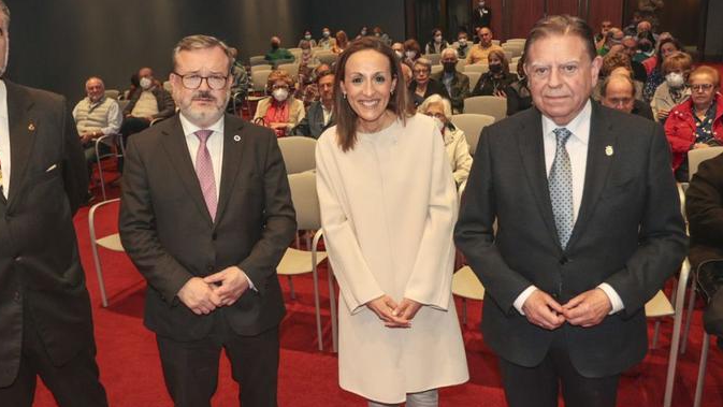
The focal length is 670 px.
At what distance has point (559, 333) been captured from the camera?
2.10 meters

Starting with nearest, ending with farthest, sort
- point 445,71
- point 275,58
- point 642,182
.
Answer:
point 642,182 < point 445,71 < point 275,58

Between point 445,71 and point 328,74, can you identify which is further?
point 445,71

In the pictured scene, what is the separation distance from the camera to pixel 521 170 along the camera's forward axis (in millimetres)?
2015

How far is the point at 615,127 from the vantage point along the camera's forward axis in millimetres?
1978

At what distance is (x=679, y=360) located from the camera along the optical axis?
3792 millimetres

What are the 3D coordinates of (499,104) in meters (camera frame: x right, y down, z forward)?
(1.35, -0.97, 6.81)

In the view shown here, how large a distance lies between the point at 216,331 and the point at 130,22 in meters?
11.8

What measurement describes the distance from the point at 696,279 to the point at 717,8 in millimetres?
17482

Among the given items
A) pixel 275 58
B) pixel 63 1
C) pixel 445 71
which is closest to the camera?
pixel 445 71

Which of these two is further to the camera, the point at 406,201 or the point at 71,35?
the point at 71,35

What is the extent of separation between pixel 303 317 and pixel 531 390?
2.54 metres

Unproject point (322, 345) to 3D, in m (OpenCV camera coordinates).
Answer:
(-0.24, 0.88, 4.10)

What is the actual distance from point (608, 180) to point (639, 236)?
1.06 feet

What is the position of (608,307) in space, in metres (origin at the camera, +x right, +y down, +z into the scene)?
(0.70, 0.30, 1.96)

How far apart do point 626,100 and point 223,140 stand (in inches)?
126

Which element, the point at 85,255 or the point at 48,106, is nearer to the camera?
the point at 48,106

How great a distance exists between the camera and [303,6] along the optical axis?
68.4ft

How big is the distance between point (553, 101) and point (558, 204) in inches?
12.2

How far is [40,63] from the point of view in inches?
416

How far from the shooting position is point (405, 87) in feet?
7.40

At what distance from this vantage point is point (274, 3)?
18794 millimetres

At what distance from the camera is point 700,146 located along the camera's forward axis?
4.63 m
